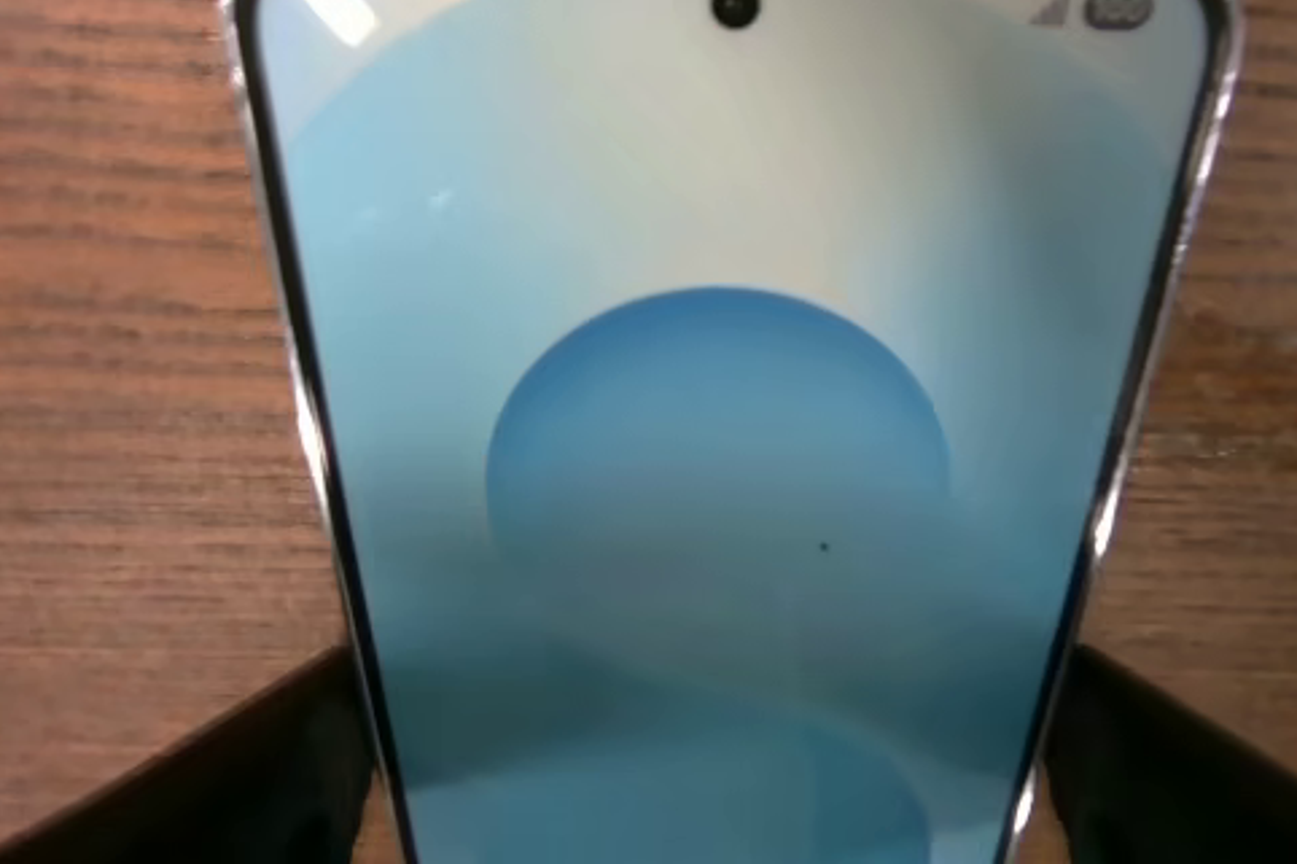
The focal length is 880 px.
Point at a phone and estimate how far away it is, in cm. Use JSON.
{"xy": [733, 178], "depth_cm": 6.3}
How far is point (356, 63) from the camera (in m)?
0.06
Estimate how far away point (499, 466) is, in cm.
7.3
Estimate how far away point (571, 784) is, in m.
0.09
